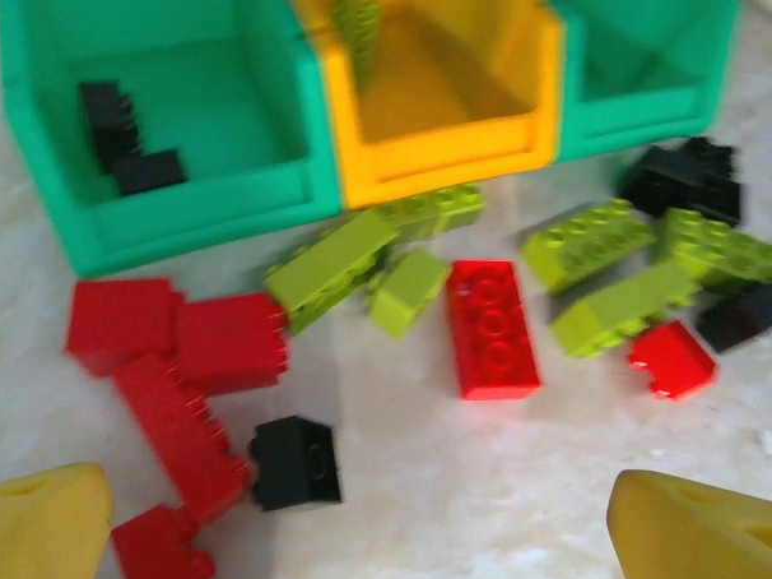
Q: How far must the jaws travel forward to reach the level of the red bricks? Use centimeters.
A: 7.4 centimeters
Q: Operator check: the red bricks left or right of TCP?
A: left
Q: how far left-right is the loose black brick relative to the hand
Use centimeters.
A: left: 2.2 centimeters
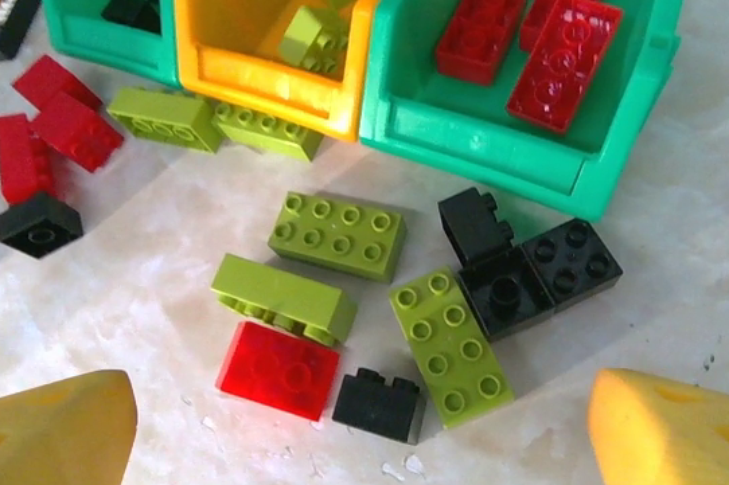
Q: How far must the jaws travel forward to reach the level of the small black brick at [379, 402]? Use centimeters.
A: 8.6 centimeters
Q: Operator check: the red brick at [279, 368] left or right of TCP?
A: left
Q: how far left-right is the small black brick at [379, 402] relative to the hand
Use centimeters.
A: right: 0.8 centimeters
